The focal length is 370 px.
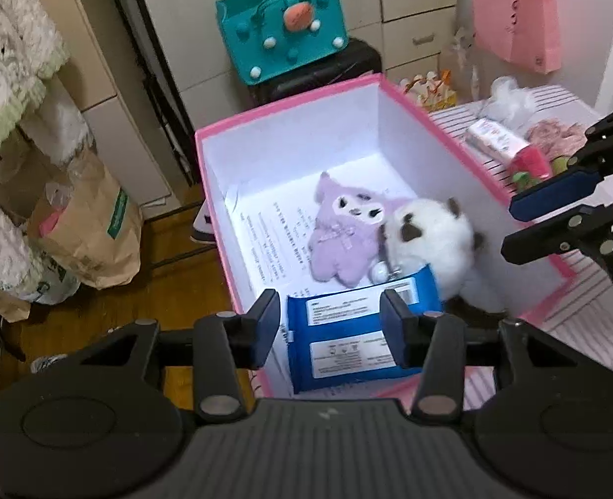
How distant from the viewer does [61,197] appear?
0.875 meters

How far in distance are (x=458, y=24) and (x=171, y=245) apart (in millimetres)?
1360

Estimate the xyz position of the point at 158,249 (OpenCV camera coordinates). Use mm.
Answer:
(-548, 11, 1303)

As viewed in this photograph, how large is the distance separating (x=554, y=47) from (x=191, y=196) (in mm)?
1385

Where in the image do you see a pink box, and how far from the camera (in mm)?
(289, 113), 361 mm

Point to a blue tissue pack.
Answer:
(347, 331)

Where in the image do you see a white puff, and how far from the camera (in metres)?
(511, 101), 0.410 metres

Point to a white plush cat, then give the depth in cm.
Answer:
(436, 237), 27.8 cm

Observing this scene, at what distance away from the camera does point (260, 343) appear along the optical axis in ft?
0.380

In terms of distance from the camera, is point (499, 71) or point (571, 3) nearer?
point (571, 3)

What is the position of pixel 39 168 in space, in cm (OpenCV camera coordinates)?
(-85.8, -22.9, 94.2)

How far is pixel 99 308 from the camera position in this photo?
3.849 feet

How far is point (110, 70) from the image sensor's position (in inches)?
35.64

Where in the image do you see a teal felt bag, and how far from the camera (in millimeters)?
(282,28), 757 millimeters

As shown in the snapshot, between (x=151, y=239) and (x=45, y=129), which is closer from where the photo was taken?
(x=45, y=129)

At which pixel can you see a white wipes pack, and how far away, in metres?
[495, 137], 0.399 metres

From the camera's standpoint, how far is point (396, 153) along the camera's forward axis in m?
0.396

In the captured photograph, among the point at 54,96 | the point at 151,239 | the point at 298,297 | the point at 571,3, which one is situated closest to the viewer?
the point at 298,297

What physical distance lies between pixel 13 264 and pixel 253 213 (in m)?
0.631

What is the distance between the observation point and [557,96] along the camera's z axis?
47.2 centimetres

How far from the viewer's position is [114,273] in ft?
3.254

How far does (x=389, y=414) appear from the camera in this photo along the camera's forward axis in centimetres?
5.9

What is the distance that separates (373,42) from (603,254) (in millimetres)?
1202
